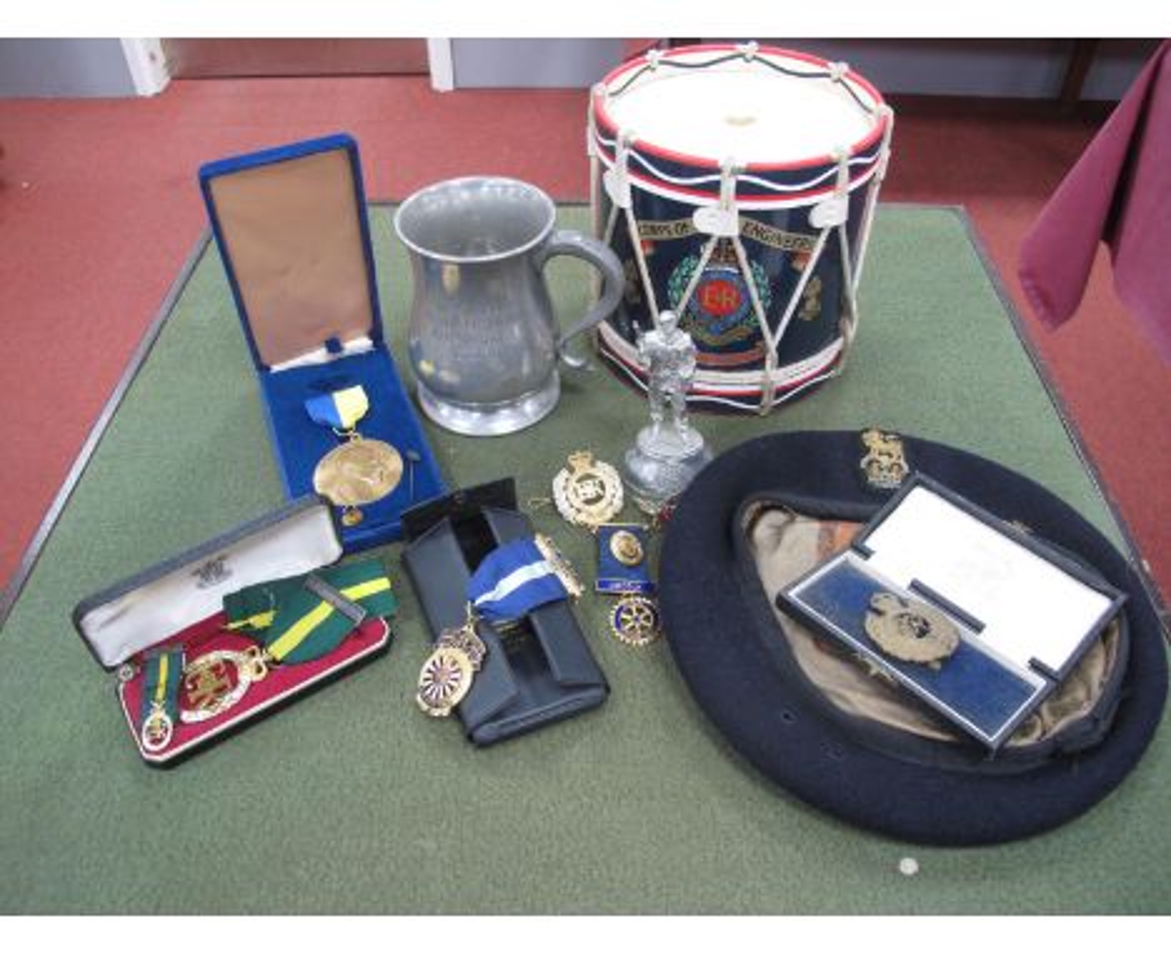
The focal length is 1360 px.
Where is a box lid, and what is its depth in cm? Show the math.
Location: (989, 576)
Opposite edges: (879, 511), (1094, 636)
Apparent size = sqrt((1094 - 879)^2 + (636 - 511)^2) = 249 px
Physical size ≈ 12.4 cm
Distance from the camera = focal length * physical size / apparent size = 1360 * 12.4 / 249 = 67.7 cm
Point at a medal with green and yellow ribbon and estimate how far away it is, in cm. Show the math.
Location: (283, 631)
Opposite edges: (181, 694), (384, 569)
Apparent size = sqrt((384 - 181)^2 + (694 - 569)^2) = 238 px
Physical size ≈ 11.8 cm
Distance from the camera = focal length * physical size / apparent size = 1360 * 11.8 / 238 = 67.4 cm
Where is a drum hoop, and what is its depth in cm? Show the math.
Location: (736, 51)
Opposite edges: (591, 101), (887, 116)
Apparent size = sqrt((887 - 591)^2 + (116 - 101)^2) = 296 px
Physical size ≈ 16.3 cm
Distance from the camera = focal length * physical size / apparent size = 1360 * 16.3 / 296 = 74.9 cm
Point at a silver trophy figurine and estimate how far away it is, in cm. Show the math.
Location: (669, 419)
Opposite edges: (656, 514), (671, 314)
Apparent size = sqrt((671 - 656)^2 + (514 - 314)^2) = 201 px
Physical size ≈ 11.1 cm
Distance from the camera = focal length * physical size / apparent size = 1360 * 11.1 / 201 = 75.1 cm
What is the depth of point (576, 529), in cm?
75.0
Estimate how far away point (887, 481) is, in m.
0.730
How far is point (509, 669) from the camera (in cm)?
66.3
